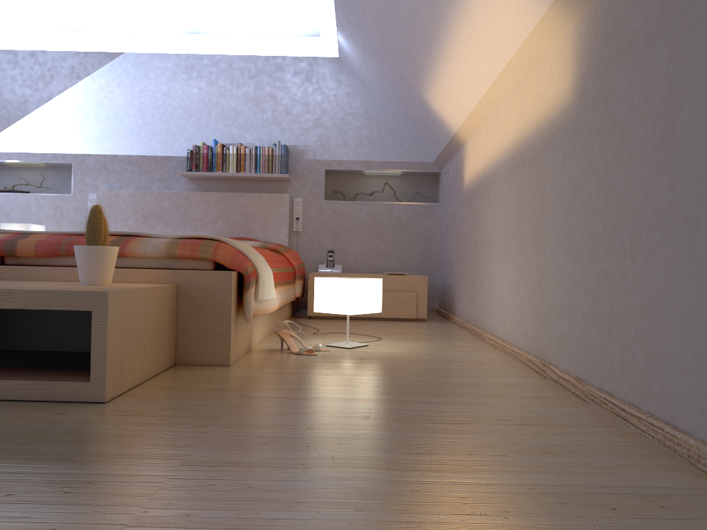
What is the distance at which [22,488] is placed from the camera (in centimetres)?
104

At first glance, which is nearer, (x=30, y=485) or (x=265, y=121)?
(x=30, y=485)

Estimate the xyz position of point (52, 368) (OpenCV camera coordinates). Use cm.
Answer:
(-92, 32, 187)

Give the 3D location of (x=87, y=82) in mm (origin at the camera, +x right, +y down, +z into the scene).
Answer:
(-2325, -1595, 5349)

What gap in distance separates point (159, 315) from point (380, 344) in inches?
49.6

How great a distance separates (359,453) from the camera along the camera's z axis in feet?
4.20

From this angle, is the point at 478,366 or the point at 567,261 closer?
the point at 567,261

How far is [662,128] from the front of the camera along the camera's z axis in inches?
57.4

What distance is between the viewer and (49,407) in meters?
1.61

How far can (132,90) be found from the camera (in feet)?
17.5

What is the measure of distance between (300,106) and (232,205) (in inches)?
41.5

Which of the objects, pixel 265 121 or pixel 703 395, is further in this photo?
pixel 265 121

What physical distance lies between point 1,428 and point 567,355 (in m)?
1.67

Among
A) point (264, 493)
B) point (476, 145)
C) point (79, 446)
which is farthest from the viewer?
point (476, 145)

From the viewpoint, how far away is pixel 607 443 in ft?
4.57

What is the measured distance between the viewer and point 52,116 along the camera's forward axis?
5.35 m

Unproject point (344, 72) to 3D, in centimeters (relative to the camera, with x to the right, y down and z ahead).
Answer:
(-8, -168, 534)

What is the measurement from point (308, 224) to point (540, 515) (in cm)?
448

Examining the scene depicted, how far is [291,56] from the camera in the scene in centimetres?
534

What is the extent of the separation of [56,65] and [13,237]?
3.54m

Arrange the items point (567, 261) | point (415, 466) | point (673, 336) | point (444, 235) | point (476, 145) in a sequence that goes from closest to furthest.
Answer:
point (415, 466) < point (673, 336) < point (567, 261) < point (476, 145) < point (444, 235)

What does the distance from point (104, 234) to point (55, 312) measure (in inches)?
15.4

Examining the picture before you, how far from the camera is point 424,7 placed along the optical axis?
3025mm
